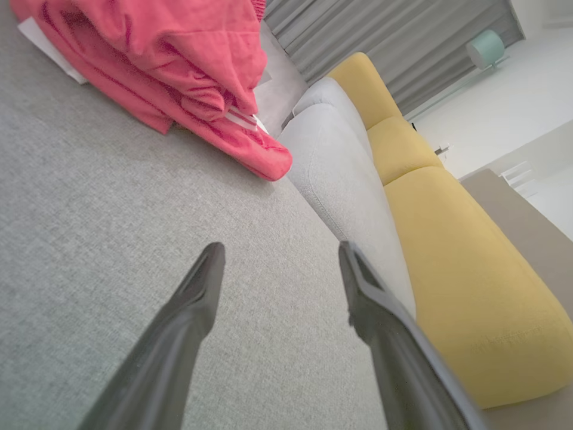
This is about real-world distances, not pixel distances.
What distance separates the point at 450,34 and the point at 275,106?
235.9 cm

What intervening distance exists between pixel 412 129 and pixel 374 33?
1564mm

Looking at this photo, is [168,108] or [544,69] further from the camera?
[544,69]

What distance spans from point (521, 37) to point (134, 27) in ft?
13.453

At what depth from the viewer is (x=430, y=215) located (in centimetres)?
123.8

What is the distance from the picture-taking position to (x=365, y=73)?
8.322 feet

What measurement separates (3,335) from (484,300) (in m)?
0.974

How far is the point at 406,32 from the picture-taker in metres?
3.074

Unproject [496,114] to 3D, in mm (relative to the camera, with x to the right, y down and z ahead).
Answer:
(1531, -733, 2140)

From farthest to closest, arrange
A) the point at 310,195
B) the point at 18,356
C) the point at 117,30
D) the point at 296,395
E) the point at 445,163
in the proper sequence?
the point at 445,163 → the point at 310,195 → the point at 296,395 → the point at 117,30 → the point at 18,356

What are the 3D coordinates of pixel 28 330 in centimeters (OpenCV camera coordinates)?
(-10.4, 4.7, 11.0)

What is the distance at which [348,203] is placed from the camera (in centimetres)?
71.3

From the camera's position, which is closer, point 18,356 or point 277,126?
point 18,356

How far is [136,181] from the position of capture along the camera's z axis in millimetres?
186

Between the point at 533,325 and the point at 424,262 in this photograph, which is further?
the point at 424,262

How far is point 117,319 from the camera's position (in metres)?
0.138

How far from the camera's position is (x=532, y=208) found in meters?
1.329

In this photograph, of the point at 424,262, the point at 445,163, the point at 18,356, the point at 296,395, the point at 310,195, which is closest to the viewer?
the point at 18,356

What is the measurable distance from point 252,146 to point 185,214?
99 millimetres

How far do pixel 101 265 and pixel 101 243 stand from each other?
0.040 ft

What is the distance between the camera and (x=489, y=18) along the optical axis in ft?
9.594

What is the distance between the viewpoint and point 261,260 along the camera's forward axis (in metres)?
0.248

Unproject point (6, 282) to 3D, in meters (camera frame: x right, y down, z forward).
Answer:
(-0.114, 0.027, 0.112)
